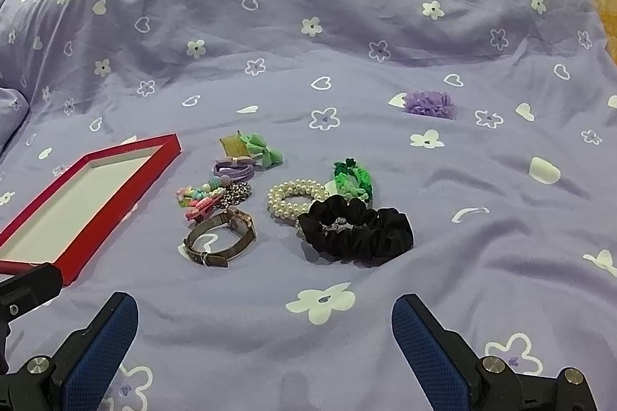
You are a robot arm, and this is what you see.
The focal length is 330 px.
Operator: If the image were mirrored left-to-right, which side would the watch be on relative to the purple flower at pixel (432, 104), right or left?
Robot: Right.
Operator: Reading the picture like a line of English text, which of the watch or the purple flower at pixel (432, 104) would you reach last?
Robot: The purple flower.
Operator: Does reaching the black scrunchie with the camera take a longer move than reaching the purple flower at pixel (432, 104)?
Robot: No.
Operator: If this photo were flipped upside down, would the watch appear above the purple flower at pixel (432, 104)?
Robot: Yes.
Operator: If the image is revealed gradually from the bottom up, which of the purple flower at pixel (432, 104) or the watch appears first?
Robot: The watch.
